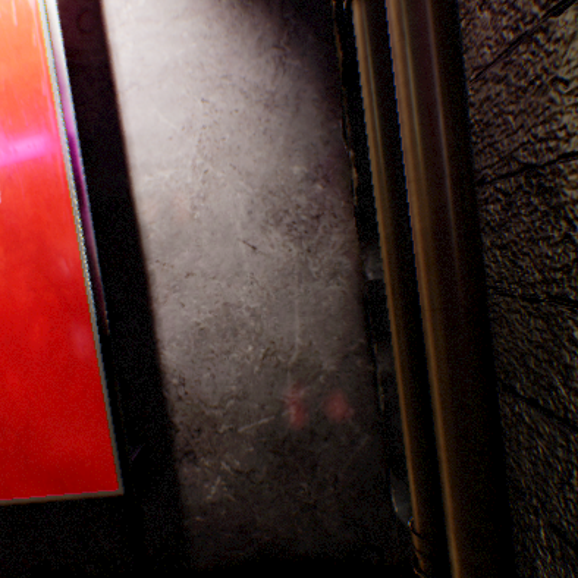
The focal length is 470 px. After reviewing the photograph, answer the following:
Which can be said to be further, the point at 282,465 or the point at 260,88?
the point at 282,465

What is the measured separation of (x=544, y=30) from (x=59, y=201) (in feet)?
8.33

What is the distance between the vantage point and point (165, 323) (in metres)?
3.54

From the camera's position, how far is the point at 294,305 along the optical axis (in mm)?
3531

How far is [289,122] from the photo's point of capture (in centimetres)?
342

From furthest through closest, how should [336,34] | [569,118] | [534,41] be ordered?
1. [336,34]
2. [534,41]
3. [569,118]

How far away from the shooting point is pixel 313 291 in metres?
3.52

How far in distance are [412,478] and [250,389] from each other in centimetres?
164

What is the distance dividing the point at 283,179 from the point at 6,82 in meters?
1.91

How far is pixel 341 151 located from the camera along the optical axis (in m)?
3.45

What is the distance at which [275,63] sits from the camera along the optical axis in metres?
3.38

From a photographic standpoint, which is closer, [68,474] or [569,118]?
[569,118]

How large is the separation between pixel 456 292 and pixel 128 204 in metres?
2.68

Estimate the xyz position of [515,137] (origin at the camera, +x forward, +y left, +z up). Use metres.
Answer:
(1.64, -0.72, 0.49)

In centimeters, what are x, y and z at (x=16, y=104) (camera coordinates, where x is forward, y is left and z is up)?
(272, 169, 114)

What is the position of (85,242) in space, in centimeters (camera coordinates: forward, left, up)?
(282, 129, 29)

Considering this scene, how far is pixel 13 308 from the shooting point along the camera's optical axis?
2.82m

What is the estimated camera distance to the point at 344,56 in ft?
11.1

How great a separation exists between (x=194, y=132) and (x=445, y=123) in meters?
2.36

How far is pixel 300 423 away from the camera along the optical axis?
11.8ft

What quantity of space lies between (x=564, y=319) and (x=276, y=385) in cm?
235

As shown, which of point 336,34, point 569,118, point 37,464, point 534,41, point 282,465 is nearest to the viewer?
point 569,118

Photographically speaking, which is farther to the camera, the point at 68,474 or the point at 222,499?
the point at 222,499
